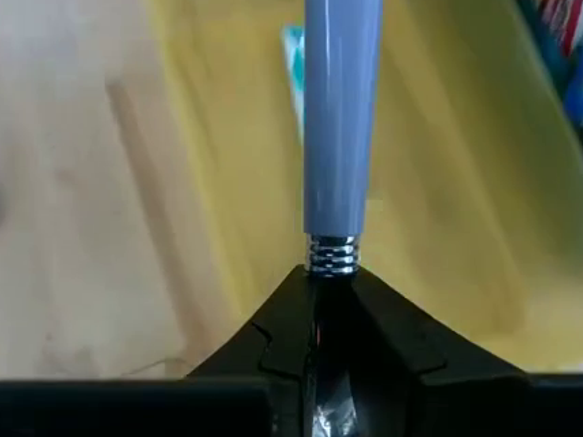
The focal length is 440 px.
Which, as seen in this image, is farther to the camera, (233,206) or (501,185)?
(501,185)

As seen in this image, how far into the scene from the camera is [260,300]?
0.238 meters

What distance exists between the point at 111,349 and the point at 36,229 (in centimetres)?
7.2

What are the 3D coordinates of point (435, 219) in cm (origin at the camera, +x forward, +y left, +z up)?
(26.9, -8.7, -0.1)

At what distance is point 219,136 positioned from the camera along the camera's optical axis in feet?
0.838

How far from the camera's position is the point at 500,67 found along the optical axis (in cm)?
27.2

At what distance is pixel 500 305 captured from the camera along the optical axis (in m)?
0.263

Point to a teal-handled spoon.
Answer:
(294, 66)

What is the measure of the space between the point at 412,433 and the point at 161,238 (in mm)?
196

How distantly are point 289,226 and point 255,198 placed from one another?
25 millimetres

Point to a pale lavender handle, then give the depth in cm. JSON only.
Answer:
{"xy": [345, 101], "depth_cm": 9.0}

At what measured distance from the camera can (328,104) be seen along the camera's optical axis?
90mm

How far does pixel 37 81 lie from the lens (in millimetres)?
243

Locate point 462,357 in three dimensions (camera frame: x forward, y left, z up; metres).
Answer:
(0.063, -0.024, -0.020)

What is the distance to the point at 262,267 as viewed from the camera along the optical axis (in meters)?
0.242

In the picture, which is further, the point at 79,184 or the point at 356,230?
the point at 79,184

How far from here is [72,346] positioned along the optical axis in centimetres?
21.6

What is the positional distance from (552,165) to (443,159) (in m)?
0.072

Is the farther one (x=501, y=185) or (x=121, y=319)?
(x=501, y=185)
